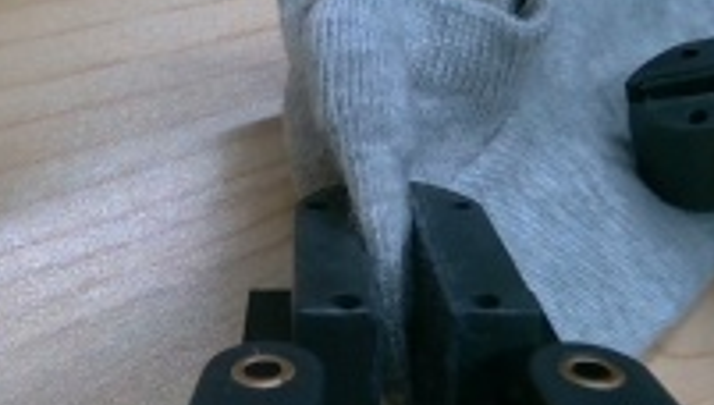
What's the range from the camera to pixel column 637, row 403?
65 mm
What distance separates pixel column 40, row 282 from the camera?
102 mm
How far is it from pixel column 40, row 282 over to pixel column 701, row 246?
108 mm
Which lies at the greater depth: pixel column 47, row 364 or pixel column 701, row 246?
pixel column 701, row 246
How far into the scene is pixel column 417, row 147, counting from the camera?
110 mm
